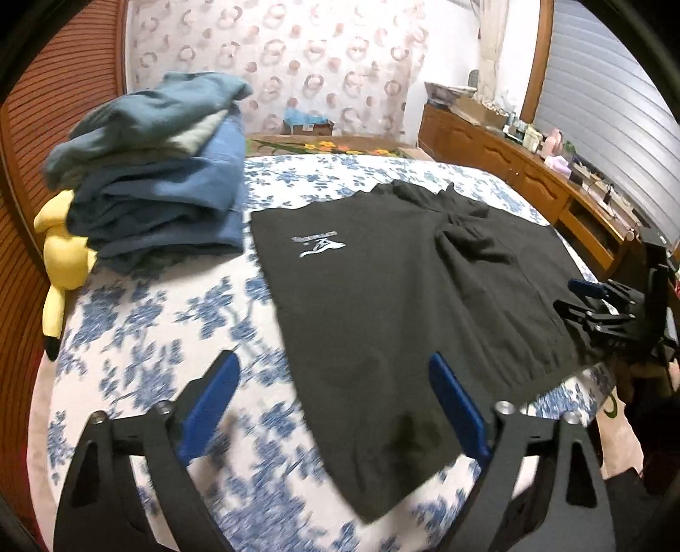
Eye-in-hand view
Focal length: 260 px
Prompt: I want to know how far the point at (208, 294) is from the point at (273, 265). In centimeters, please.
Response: 5.5 cm.

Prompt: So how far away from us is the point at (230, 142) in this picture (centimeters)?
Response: 20.1 cm.

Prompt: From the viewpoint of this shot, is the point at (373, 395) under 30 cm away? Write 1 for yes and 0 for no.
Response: 1

